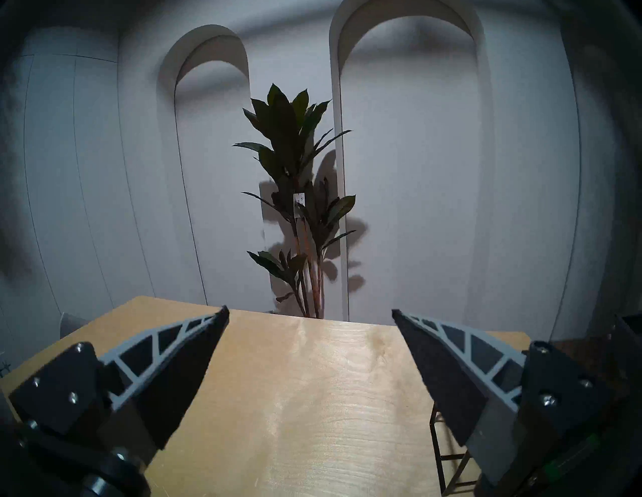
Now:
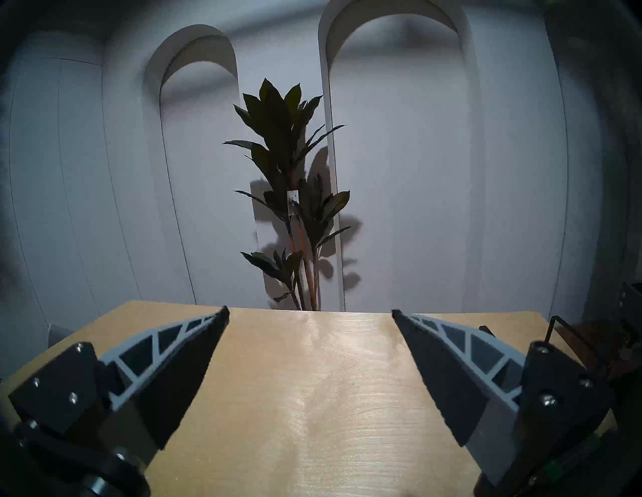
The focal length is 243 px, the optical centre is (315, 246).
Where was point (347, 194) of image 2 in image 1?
[353, 198]
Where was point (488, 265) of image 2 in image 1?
[493, 275]
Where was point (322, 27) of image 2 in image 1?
[333, 29]
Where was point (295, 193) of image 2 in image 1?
[301, 195]
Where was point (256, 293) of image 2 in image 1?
[261, 291]
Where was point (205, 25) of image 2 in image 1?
[217, 25]
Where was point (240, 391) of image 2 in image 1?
[227, 391]
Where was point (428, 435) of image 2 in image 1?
[390, 449]
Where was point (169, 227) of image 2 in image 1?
[181, 223]
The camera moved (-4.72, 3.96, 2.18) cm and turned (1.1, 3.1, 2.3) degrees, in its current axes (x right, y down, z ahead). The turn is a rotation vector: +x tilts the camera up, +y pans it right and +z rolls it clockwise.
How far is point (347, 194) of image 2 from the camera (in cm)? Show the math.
In image 1: (353, 198)
Lens distortion: small
Corrected for the turn = (353, 198) rotated by (-1.1, -3.1, -2.3) degrees = (338, 202)
Parallax in x = 338 - 347 = -9 px, too small to triangulate
Estimated depth: about 124.9 cm
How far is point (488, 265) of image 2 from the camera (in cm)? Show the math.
In image 1: (493, 275)
Lens distortion: too large to triangulate
Estimated depth: about 125.3 cm
